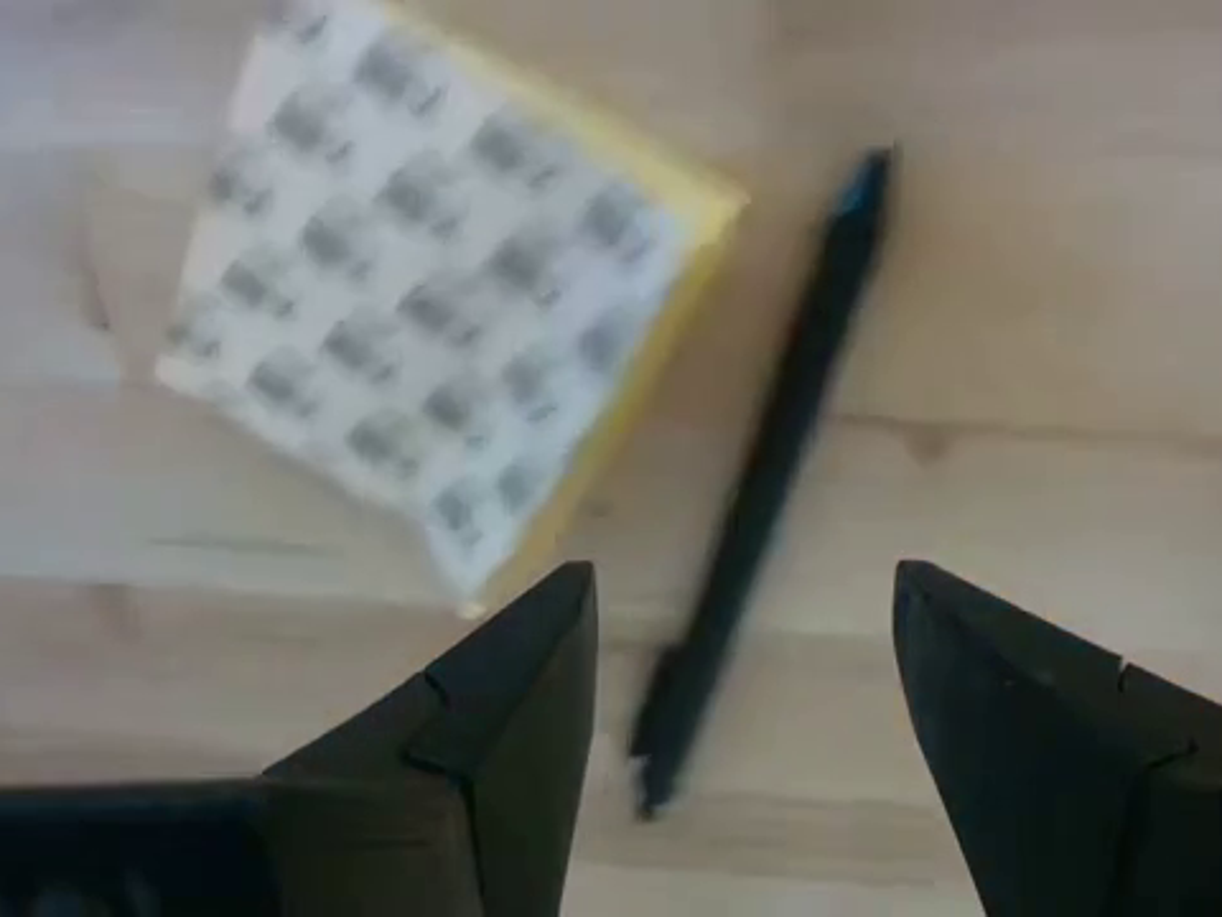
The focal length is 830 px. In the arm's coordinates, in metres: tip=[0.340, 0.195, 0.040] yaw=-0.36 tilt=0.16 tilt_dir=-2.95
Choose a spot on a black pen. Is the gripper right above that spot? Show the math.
Black pen: pixel (767, 472)
Spot straight below the gripper: (779, 454)
Error right in the image ≈ -0.002 m
Error up in the image ≈ -0.003 m
Image right, in the arm's axes = (cos(yaw), sin(yaw)) = (cos(-0.36), sin(-0.36)) = (0.936, -0.352)
Image up, in the arm's axes = (-sin(yaw), cos(yaw)) = (0.352, 0.936)
Move = error right · image right + error up · image up = -0.002 · (0.936, -0.352) + (-0.003) · (0.352, 0.936) = (-0.003, -0.002) m
Goal = tip + move = (0.340, 0.195) + (-0.003, -0.002) = (0.337, 0.193) m
Length of the move = √((-0.003)² + (-0.002)²) = 0.004 m
Lined up (within 0.02 m)? 0.004 < 0.02, so yes
